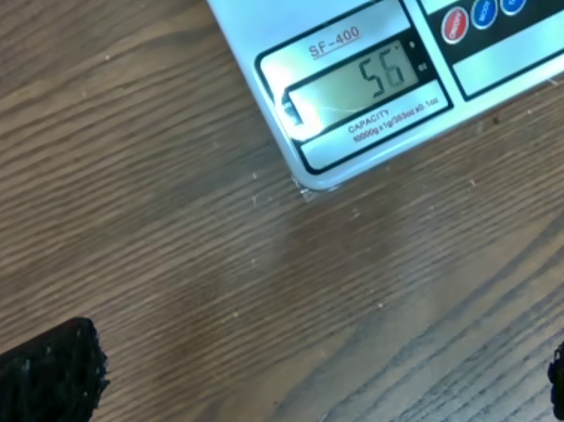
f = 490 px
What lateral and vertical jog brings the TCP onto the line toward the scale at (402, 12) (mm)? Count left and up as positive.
[-27, 45]
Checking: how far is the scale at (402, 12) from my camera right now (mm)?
204
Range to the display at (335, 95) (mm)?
203
